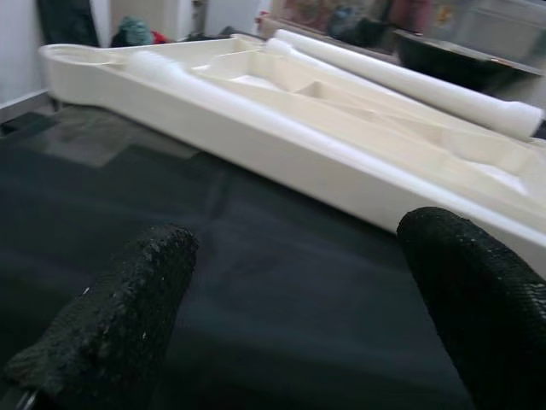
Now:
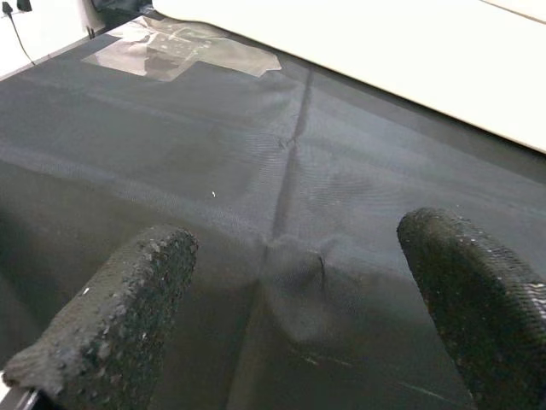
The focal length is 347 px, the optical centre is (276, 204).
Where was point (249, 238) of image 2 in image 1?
hidden
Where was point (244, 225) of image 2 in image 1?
hidden
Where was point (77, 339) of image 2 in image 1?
on the gripper
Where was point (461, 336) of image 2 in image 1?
on the gripper
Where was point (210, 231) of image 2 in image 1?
hidden
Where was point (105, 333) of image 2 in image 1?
on the gripper
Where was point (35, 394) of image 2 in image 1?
on the gripper
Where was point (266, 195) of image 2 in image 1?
hidden
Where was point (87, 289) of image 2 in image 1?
on the gripper
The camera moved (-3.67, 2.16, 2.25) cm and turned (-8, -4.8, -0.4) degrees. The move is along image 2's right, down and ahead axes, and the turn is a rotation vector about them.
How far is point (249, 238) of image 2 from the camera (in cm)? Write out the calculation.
Same point in image 1: hidden, so can't triangulate
Depth by eye ≈ 16.1 cm
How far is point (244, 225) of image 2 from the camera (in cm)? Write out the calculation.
Same point in image 1: hidden, so can't triangulate
Depth by eye ≈ 16.4 cm
